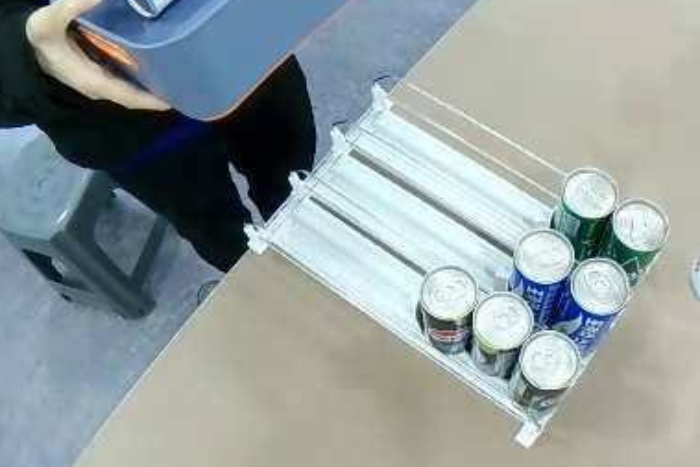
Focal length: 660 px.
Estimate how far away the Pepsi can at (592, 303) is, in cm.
56.0
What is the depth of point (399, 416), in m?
0.665
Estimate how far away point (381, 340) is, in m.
0.692
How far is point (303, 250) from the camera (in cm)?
72.5
